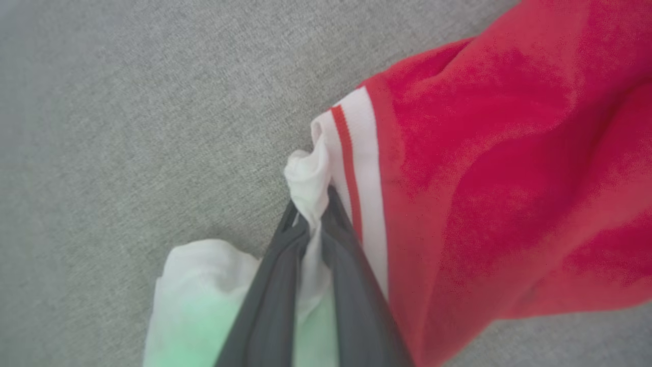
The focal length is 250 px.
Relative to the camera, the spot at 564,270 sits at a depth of 9 centimeters.
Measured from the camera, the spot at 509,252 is 9 centimeters away.
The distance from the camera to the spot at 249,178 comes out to 11 centimeters.
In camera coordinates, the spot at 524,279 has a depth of 9 centimeters.
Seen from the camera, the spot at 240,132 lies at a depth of 11 centimeters.
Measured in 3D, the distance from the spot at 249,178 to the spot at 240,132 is 2 centimeters.
